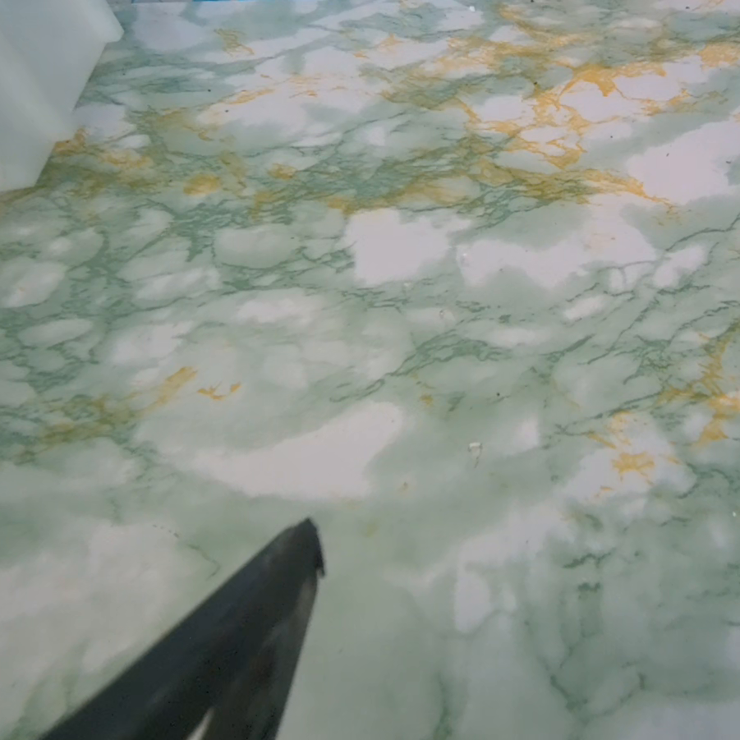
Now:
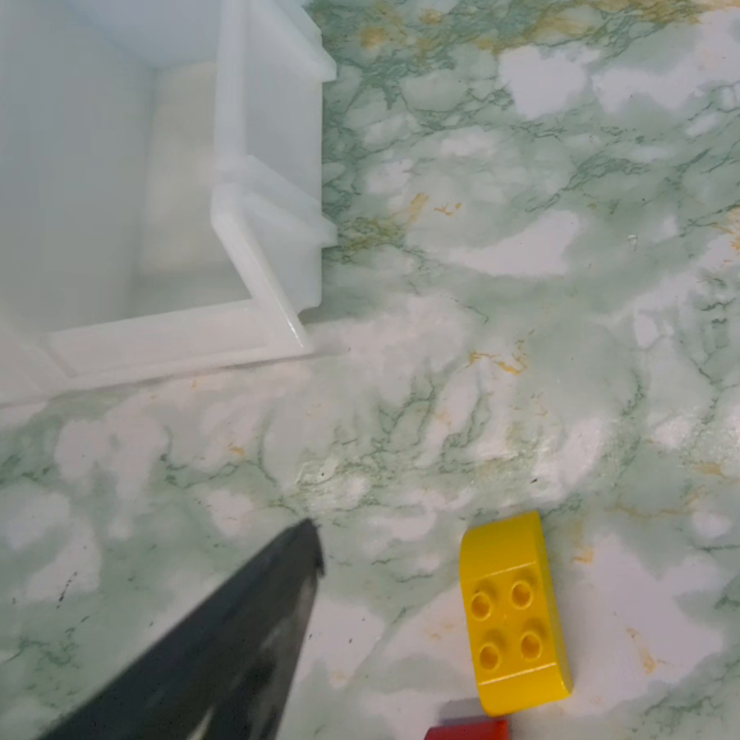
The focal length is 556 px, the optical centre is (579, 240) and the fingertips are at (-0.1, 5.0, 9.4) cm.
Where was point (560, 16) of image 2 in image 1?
[433, 184]
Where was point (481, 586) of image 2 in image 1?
out of view
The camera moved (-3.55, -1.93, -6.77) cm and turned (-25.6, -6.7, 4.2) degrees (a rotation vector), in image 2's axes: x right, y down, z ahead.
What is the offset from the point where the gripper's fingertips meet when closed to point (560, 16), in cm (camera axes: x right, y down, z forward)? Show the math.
In image 1: (433, 184)
Lens distortion: small, but non-square pixels can throw off triangulation
Depth ≈ 30.0 cm
Right of the camera ≈ -1.1 cm
Down from the camera ≈ -11.4 cm
Offset = (right, down, depth) - fingertips = (-1.1, -11.4, 30.0) - (-0.1, 5.0, 9.4) = (-1.0, -16.4, 20.6) cm
Between the fingers? no
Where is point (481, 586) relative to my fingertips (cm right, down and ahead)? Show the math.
In image 1: out of view, so can't triangulate
Depth ≈ 21.4 cm
Right of the camera ≈ -3.8 cm
Down from the camera ≈ 12.6 cm
Offset = (right, down, depth) - fingertips = (-3.8, 12.6, 21.4) - (-0.1, 5.0, 9.4) = (-3.7, 7.6, 12.0) cm
Between the fingers? no
